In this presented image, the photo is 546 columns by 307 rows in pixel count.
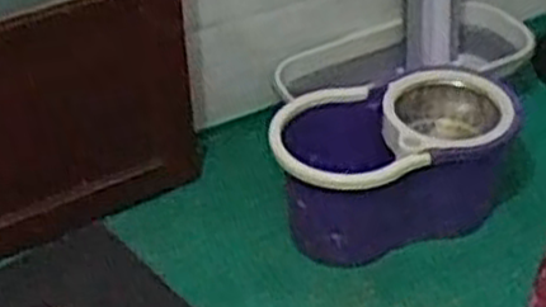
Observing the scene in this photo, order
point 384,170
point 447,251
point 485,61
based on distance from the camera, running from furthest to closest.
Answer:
point 485,61
point 447,251
point 384,170

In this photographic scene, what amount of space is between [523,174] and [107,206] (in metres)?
0.80

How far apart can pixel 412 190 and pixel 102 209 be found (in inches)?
23.35

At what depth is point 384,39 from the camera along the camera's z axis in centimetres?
221.4

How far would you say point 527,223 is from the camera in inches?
72.46

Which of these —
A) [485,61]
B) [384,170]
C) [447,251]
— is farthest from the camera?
[485,61]

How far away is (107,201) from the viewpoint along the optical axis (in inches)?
72.72

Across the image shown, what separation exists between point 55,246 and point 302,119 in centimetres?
48.5

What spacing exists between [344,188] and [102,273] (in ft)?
1.48

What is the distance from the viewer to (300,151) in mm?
1647

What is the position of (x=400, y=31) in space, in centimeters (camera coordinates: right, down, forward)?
(30.0, -28.8, 226.9)

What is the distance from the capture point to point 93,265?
1692 mm

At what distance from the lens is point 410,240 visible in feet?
5.92

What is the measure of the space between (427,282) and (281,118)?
1.341ft

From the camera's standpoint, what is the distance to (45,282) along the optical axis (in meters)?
1.64

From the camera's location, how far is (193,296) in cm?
170.6

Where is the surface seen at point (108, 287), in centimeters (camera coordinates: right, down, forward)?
(-28.8, 23.5, 170.0)

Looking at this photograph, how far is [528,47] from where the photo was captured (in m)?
2.21

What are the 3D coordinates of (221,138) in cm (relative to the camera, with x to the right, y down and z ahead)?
(-10.4, -3.0, 196.1)

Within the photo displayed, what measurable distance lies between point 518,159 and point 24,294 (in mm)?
930

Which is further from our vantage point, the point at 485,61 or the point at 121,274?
the point at 485,61

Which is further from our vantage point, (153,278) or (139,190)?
(139,190)
